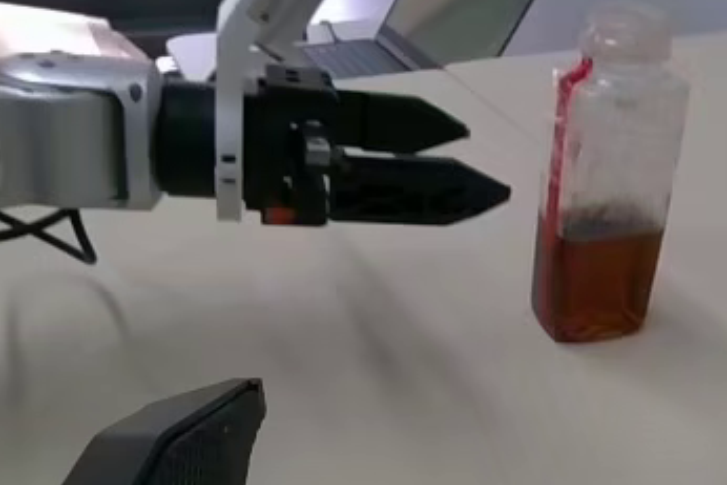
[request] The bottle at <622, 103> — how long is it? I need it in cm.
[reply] roughly 15.3 centimeters
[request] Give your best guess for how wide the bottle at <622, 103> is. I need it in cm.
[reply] roughly 5.5 centimeters
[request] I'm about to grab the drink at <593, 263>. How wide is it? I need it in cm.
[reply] roughly 5.7 centimeters
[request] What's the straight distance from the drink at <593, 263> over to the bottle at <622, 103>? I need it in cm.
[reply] roughly 7.6 centimeters
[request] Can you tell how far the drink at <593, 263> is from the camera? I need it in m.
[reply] roughly 0.379 meters
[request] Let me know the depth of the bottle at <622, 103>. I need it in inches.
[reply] roughly 13.2 inches
